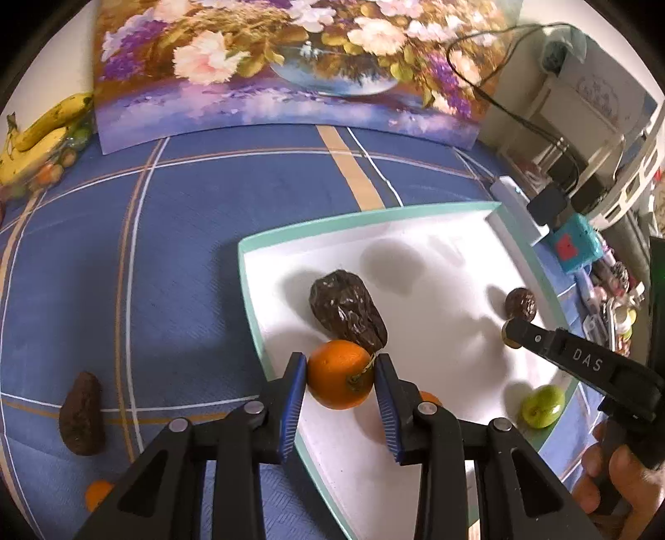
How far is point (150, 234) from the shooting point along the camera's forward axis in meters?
0.16

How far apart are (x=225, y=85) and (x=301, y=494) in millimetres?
382

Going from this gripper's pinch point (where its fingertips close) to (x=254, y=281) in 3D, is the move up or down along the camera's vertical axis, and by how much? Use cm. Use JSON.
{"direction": "up", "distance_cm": 4.1}

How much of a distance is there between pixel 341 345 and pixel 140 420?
13.5cm

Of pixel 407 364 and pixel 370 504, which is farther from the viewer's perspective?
pixel 407 364

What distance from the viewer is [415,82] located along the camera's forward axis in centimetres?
25.7

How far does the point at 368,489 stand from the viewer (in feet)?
0.41

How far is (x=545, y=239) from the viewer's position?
1.075 feet

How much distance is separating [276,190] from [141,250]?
4.93 inches

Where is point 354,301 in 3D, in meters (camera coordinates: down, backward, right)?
(0.005, -0.144, 0.010)

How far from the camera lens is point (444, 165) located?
1.045 ft

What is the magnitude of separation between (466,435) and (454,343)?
13.0 cm

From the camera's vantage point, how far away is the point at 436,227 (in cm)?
23.2

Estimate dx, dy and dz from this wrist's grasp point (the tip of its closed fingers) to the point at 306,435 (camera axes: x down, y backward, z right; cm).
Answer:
(4.9, -0.1, -1.7)

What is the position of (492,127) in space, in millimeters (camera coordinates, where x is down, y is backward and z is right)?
(-387, -425, 368)

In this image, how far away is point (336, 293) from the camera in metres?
0.14

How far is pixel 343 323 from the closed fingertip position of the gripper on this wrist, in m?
0.02

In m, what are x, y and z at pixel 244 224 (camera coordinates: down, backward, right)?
(-0.052, -0.185, -0.071)

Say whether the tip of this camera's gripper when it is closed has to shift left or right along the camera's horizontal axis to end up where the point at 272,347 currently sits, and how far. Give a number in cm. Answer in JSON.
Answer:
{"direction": "left", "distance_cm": 3.9}

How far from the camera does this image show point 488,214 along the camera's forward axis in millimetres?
263

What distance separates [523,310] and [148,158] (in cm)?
41.4

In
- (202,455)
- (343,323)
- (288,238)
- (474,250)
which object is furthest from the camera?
(474,250)

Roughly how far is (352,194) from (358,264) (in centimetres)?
7.6

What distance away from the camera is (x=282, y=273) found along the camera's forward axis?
17.2 centimetres

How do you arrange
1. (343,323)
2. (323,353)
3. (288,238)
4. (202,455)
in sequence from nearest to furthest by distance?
(202,455) < (323,353) < (343,323) < (288,238)

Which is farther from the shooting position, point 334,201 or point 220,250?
point 334,201

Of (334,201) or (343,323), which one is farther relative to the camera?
(334,201)
